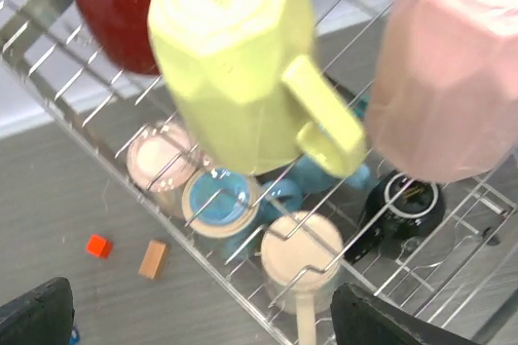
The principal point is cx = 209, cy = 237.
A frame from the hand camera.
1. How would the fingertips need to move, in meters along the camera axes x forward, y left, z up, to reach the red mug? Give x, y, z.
(0.119, 0.055, 0.159)
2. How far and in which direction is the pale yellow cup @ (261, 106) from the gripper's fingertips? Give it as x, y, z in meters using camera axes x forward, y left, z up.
(0.060, -0.028, 0.080)
